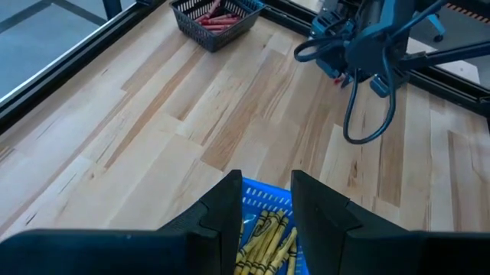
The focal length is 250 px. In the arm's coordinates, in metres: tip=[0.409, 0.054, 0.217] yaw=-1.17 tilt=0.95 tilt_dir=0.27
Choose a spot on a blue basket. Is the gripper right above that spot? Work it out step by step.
Blue basket: pixel (268, 198)
Spot straight below the gripper: (220, 259)
Error right in the picture ≈ 0.051 m
Error up in the picture ≈ 0.065 m
Picture right, in the arm's axes = (cos(yaw), sin(yaw)) = (cos(-1.17), sin(-1.17)) = (0.390, -0.921)
Picture up, in the arm's axes = (-sin(yaw), cos(yaw)) = (0.921, 0.390)
Move = error right * picture right + error up * picture up = 0.051 * (0.390, -0.921) + 0.065 * (0.921, 0.390) = (0.080, -0.022) m
New position = tip + move = (0.409, 0.054) + (0.080, -0.022) = (0.489, 0.032) m
Length of the move = sqrt(0.080^2 + (-0.022)^2) = 0.083 m
Lined up (within 0.02 m)? 0.083 >= 0.02, so no
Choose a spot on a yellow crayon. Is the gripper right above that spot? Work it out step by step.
Yellow crayon: pixel (293, 250)
Spot straight below the gripper: (220, 259)
Error right in the picture ≈ 0.089 m
Error up in the picture ≈ 0.010 m
Picture right, in the arm's axes = (cos(yaw), sin(yaw)) = (cos(-1.17), sin(-1.17)) = (0.390, -0.921)
Picture up, in the arm's axes = (-sin(yaw), cos(yaw)) = (0.921, 0.390)
Move = error right * picture right + error up * picture up = 0.089 * (0.390, -0.921) + 0.010 * (0.921, 0.390) = (0.044, -0.078) m
New position = tip + move = (0.409, 0.054) + (0.044, -0.078) = (0.453, -0.024) m
Length of the move = sqrt(0.044^2 + (-0.078)^2) = 0.090 m
Lined up (within 0.02 m)? 0.090 >= 0.02, so no
